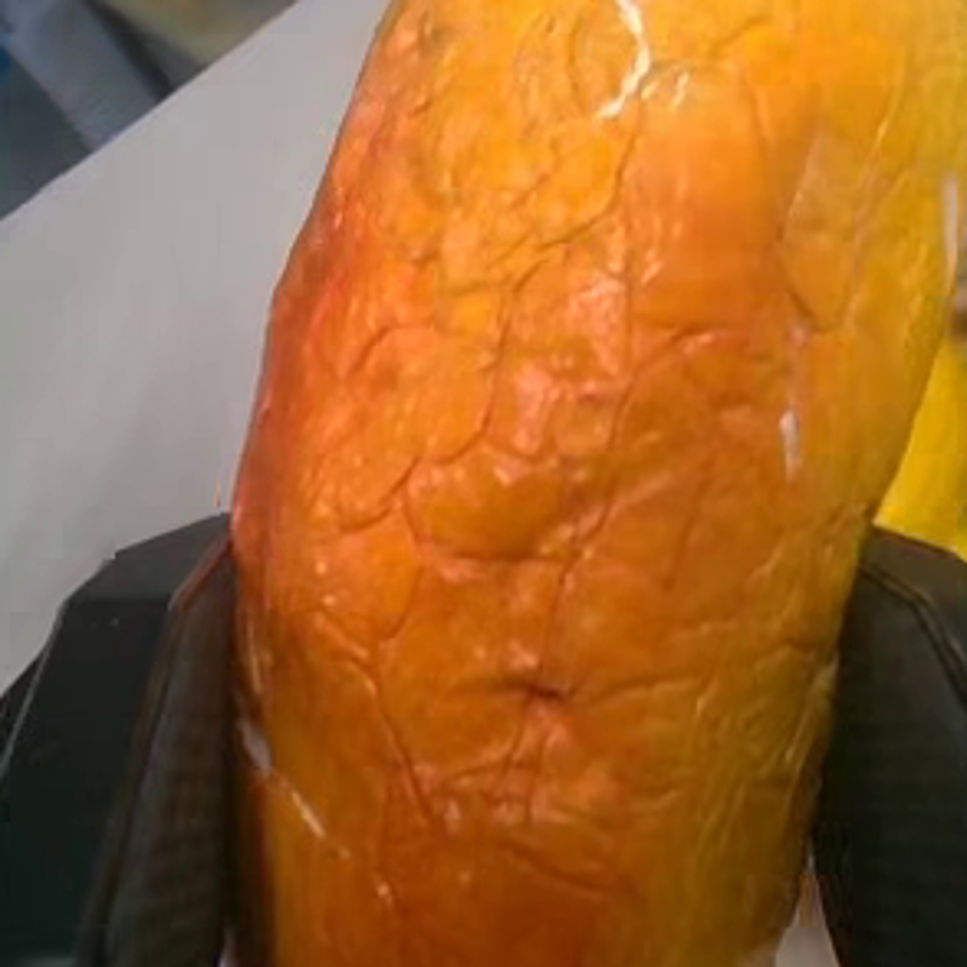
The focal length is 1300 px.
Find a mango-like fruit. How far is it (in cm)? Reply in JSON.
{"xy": [610, 304], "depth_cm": 6.8}
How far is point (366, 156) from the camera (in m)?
0.076
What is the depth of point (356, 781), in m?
0.071
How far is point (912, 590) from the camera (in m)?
0.075
